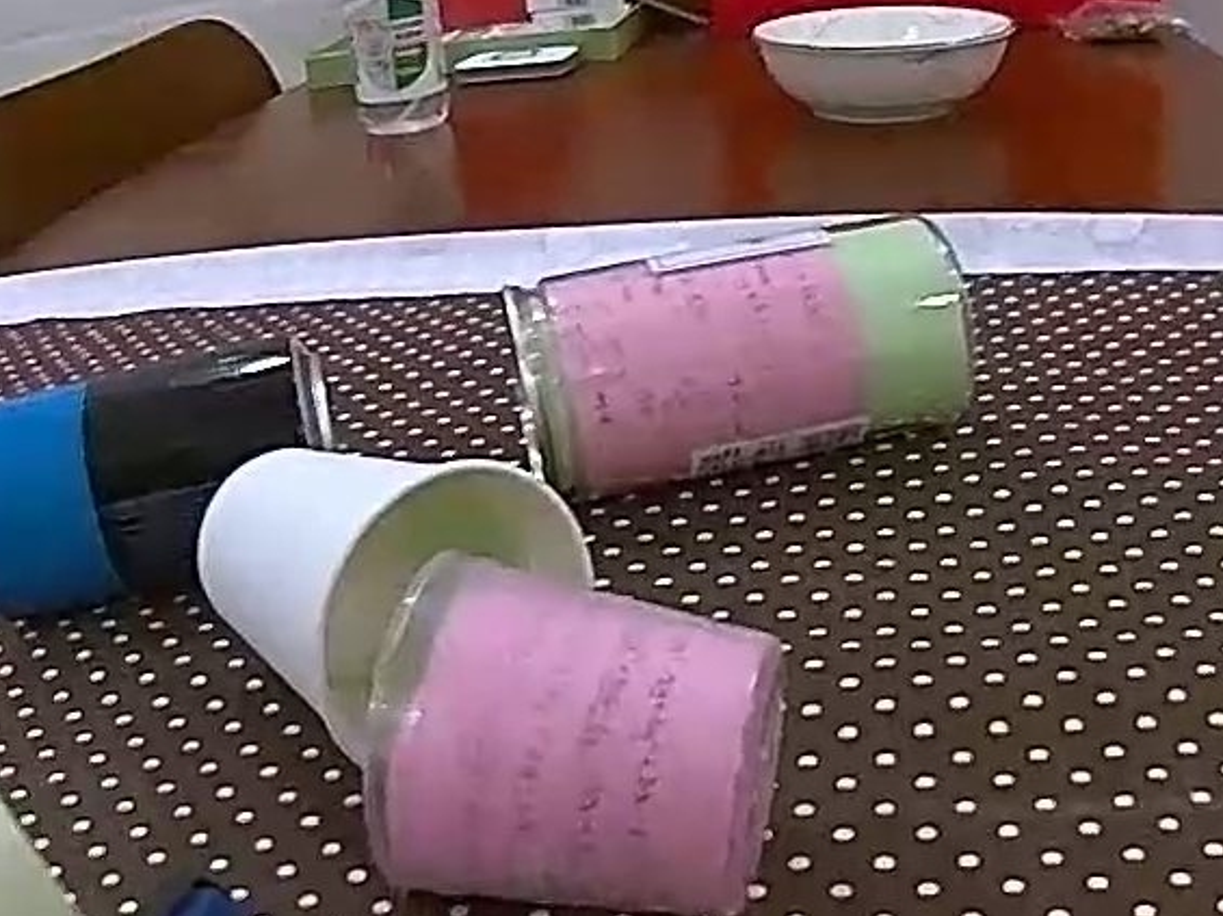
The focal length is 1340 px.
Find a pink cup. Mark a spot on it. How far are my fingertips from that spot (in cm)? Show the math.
Where the fingertips would meet: pixel (801, 868), depth: about 12.9 cm
Pink cup: pixel (581, 750), depth: about 23.1 cm
Forward = object depth - fingertip depth = 23.1 - 12.9 = 10.2 cm
Right of the fingertips: about -3.8 cm
Down from the fingertips: about 0.8 cm
Straight-line distance = sqrt(forward^2 + right^2 + down^2) = sqrt(10.2^2 + (-3.8)^2 + 0.8^2) = 10.9 cm
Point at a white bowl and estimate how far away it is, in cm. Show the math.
Pixel: (869, 57)
Edge pixels: (765, 62), (998, 62)
Size in the image = 998 - 765 = 233 px
Physical size: about 14.7 cm
Depth = focal length * physical size / size in the image = 1340 * 14.7 / 233 = 84.5 cm
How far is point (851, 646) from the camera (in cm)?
33.2
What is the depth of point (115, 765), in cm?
30.0
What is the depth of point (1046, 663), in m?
0.32
